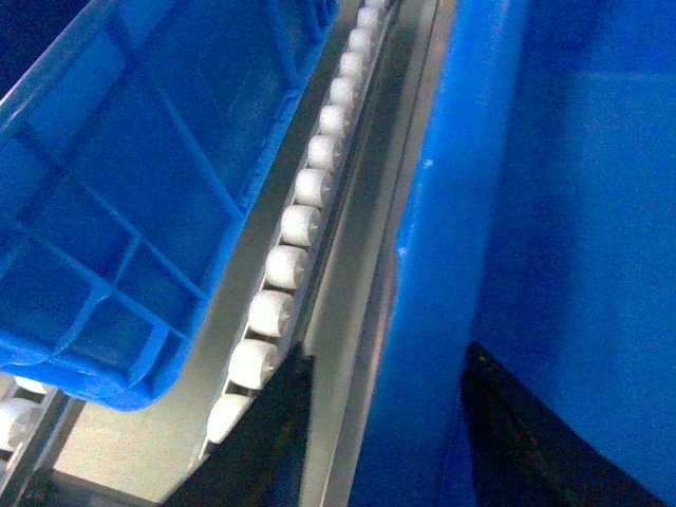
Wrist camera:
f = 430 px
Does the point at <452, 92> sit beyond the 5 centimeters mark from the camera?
yes
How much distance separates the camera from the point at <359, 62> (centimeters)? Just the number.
40.9
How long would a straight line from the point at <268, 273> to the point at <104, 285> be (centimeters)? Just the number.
12.4
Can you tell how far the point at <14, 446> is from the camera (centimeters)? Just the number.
28.6
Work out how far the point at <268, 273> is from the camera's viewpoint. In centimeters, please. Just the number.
31.3
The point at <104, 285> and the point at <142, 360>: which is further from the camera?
point at <142, 360>
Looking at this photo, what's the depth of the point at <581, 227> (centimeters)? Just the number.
23.7
